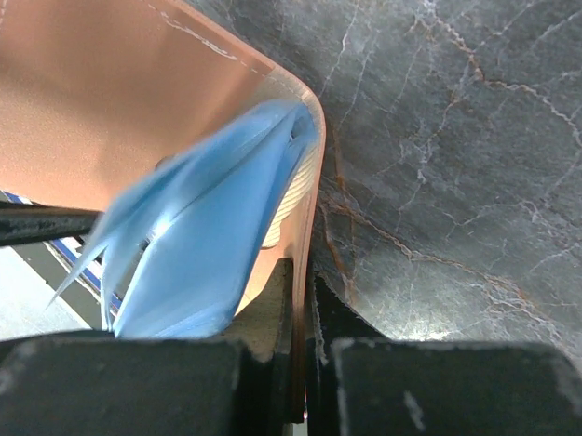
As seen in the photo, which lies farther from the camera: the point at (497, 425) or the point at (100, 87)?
the point at (100, 87)
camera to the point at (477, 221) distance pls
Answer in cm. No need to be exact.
~11 cm
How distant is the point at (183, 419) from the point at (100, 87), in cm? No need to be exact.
~11 cm
